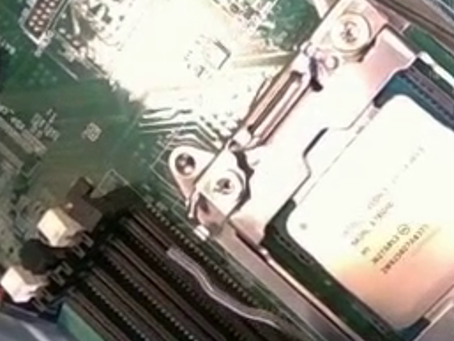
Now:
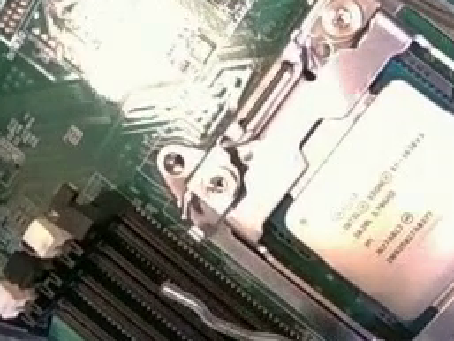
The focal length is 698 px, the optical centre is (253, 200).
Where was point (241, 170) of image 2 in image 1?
[247, 174]
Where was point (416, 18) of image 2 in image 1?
[421, 36]
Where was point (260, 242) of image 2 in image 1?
[262, 245]
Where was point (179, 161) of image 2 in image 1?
[190, 162]
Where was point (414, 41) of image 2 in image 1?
[418, 58]
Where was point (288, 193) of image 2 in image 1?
[291, 198]
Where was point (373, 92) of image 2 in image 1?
[377, 105]
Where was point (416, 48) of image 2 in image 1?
[420, 65]
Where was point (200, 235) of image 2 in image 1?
[205, 234]
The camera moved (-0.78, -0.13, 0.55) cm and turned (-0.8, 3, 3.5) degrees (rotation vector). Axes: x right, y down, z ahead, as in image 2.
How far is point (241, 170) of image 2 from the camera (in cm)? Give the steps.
Same point in image 1: (247, 174)
Lens distortion: small
Corrected for the turn = (247, 174) rotated by (0.8, -3, -3.5) degrees = (209, 166)
Shift in x = 209 - 241 = -32 px
Pixels from centre = 209 - 253 = -44 px
Depth = (focal length × move right - pixels from centre × move ahead) / shift = (698 × (-0.78) - (-44) × 0.55) / (-32) = (-544.44 - (-24.2)) / (-32) = -520.24 / (-32) = 16.3 cm
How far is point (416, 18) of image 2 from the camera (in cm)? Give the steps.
Same point in image 1: (421, 36)
Lens distortion: small
Corrected for the turn = (421, 36) rotated by (0.8, -3, -3.5) degrees = (373, 19)
Shift in x = 373 - 416 = -43 px
Pixels from centre = 373 - 253 = 120 px
Depth = (focal length × move right - pixels from centre × move ahead) / shift = (698 × (-0.78) - 120 × 0.55) / (-43) = (-544.44 - 66) / (-43) = -610.44 / (-43) = 14.2 cm
